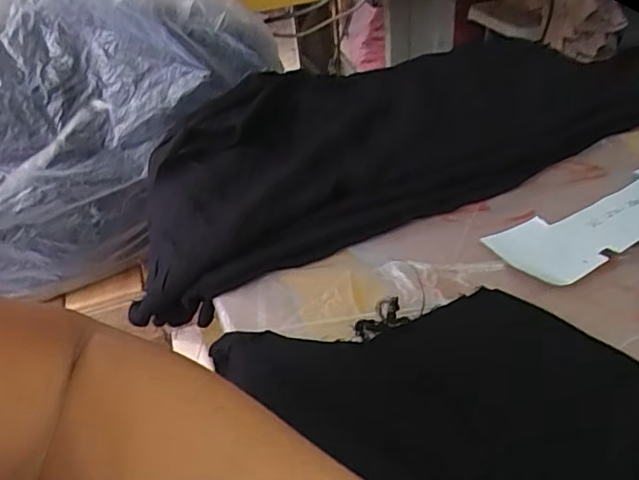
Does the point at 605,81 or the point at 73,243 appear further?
the point at 73,243

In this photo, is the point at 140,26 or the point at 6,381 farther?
the point at 140,26

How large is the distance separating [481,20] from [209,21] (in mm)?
842

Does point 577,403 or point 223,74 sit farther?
point 223,74

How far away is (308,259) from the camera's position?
46.5cm

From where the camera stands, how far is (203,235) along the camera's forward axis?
1.574ft

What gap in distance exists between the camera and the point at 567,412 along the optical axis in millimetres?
341

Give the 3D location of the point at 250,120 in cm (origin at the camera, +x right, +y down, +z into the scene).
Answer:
(-7.1, -12.4, 60.0)

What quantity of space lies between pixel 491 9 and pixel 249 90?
89.5cm

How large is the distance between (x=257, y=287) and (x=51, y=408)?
0.235 metres

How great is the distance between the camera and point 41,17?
2.105ft

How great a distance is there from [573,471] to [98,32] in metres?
0.622

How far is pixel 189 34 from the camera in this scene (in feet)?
2.076

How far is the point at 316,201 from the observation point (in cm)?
48.9

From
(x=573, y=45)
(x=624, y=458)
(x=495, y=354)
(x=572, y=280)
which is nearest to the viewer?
(x=624, y=458)

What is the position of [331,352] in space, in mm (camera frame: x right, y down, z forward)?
(8, 77, 393)

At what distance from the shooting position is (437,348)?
38.8 cm

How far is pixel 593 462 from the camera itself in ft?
1.044

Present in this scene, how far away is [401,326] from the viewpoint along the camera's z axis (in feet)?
1.313

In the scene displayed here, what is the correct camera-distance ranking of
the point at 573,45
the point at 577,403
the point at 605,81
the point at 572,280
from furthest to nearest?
the point at 573,45
the point at 605,81
the point at 572,280
the point at 577,403

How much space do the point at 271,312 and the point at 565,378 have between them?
20.4cm

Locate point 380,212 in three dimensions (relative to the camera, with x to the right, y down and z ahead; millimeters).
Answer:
(52, -24, 491)

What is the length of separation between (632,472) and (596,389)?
0.052 metres
